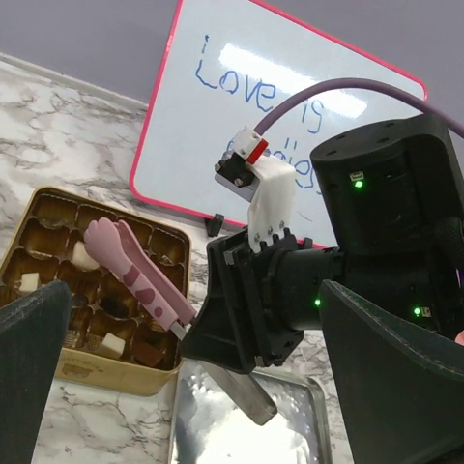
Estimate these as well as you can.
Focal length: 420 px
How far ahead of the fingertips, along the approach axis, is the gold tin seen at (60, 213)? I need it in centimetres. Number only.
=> 23.8
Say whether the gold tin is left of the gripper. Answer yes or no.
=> yes
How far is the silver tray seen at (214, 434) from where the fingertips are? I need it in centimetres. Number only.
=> 32.1
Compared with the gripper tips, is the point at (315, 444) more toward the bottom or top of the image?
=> bottom
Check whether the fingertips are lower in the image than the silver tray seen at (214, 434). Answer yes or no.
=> no
